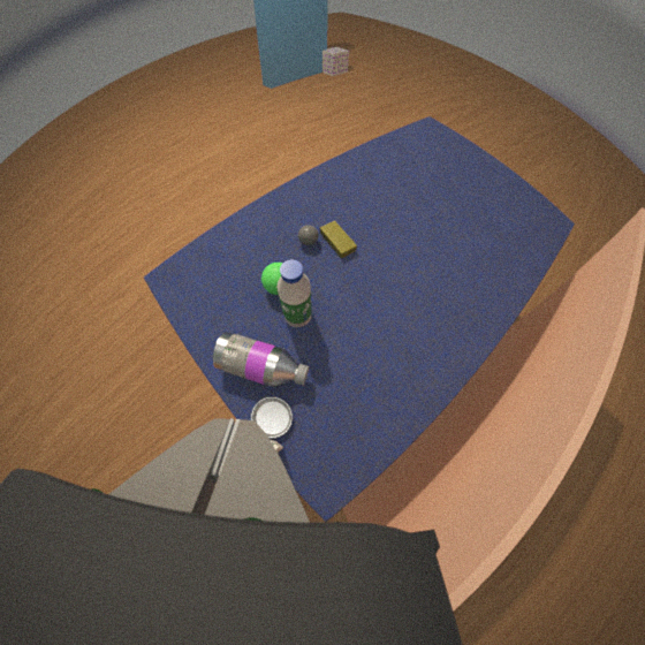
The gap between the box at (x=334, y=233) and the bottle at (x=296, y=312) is 11.6cm.
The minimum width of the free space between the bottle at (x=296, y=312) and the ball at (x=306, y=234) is 11.6cm.
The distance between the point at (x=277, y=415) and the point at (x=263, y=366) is 8.6cm.
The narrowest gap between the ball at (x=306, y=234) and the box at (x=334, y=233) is 1.0cm.
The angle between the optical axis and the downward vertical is 23 deg.
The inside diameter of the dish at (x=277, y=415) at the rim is 6.1cm.
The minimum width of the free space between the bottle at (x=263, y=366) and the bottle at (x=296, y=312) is 5.2cm.
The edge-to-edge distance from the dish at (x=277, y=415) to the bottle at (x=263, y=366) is 1.6cm.
